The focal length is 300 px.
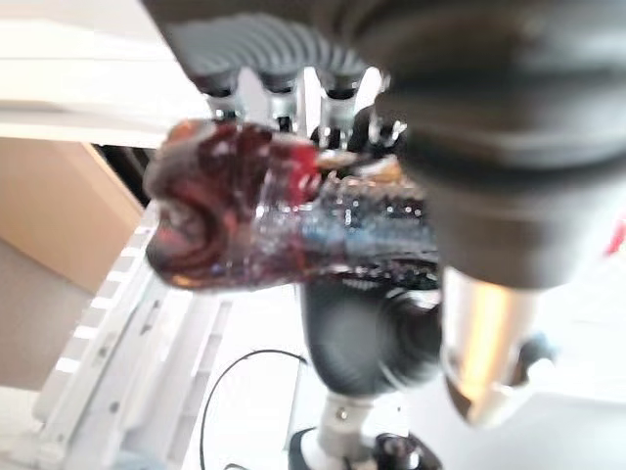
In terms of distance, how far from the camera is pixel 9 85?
10.59 inches

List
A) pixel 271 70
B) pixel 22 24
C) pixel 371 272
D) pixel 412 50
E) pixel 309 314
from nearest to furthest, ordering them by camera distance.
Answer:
pixel 412 50, pixel 271 70, pixel 371 272, pixel 309 314, pixel 22 24

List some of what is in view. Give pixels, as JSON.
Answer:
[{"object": "dark bottle", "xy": [255, 211]}]

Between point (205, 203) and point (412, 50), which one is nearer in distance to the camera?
point (412, 50)

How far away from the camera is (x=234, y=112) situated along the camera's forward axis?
0.408 feet

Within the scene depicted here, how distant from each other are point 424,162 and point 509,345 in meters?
0.054

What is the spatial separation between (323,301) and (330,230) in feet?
0.216

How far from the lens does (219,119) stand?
0.103 m

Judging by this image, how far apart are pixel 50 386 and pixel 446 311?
30.6 cm

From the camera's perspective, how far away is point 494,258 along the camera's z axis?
0.067 m

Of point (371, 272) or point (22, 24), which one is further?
point (22, 24)

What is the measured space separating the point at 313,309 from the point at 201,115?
20.0 cm

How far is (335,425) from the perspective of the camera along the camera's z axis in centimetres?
19.5

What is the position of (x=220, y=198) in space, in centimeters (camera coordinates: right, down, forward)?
(-3.1, -1.7, 9.5)

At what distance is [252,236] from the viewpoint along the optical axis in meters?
0.099

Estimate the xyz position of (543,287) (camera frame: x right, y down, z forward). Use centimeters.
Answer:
(4.9, 0.8, 6.7)

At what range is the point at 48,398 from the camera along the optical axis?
0.767ft

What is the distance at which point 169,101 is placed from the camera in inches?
10.12
